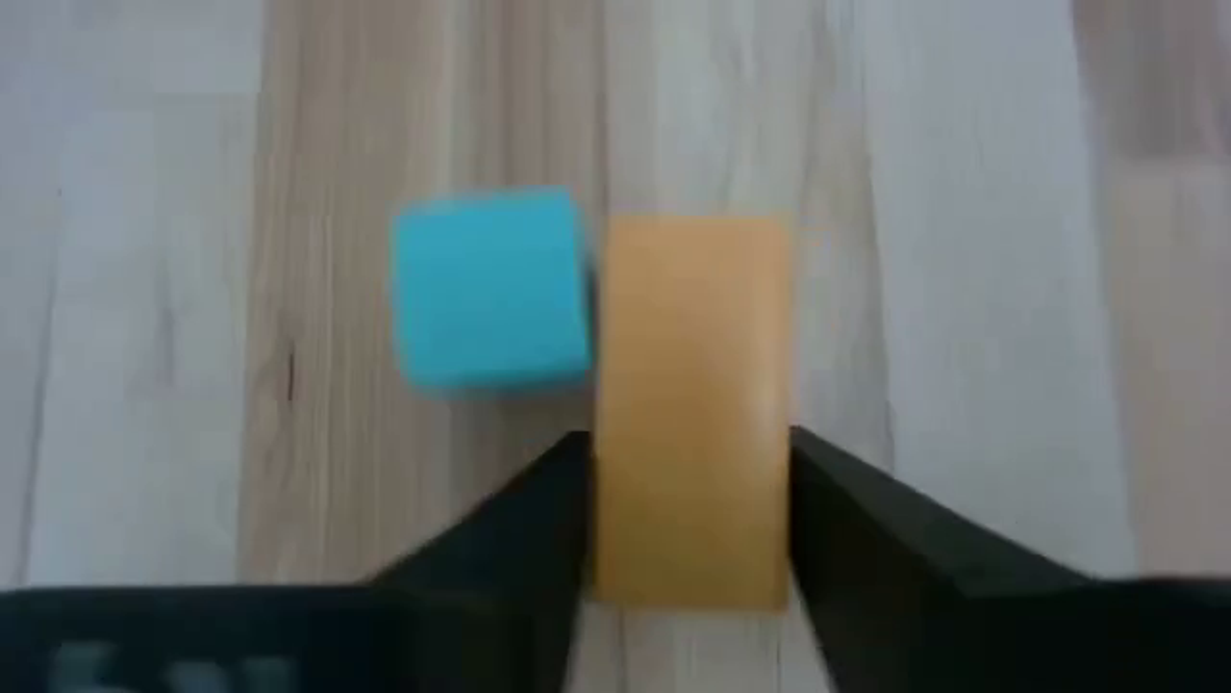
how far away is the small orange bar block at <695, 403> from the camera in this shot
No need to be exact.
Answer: 9 centimetres
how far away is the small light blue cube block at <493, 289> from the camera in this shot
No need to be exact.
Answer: 10 centimetres
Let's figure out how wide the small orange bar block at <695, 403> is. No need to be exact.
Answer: 3 centimetres
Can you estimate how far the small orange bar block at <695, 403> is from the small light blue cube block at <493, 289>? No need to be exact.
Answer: 4 centimetres
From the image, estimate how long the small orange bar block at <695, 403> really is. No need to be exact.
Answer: 6 centimetres
